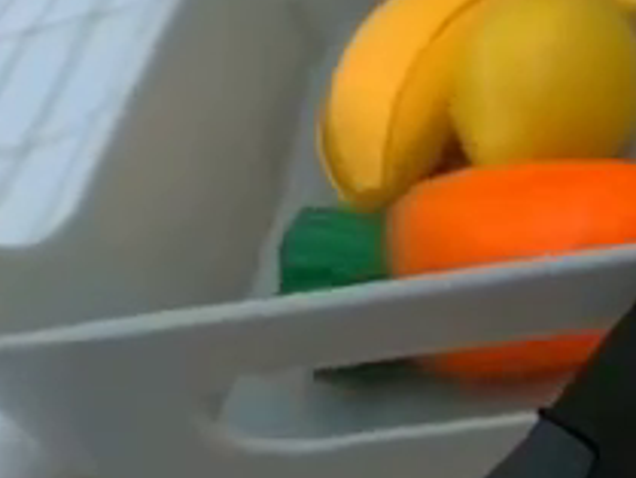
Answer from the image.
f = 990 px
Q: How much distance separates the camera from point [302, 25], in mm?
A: 280 mm
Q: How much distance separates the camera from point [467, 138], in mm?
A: 208 mm
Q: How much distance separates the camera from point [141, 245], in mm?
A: 197 mm
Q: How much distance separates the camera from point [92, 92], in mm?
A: 294 mm
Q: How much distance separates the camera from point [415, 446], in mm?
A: 142 mm
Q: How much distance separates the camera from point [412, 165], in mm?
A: 218 mm
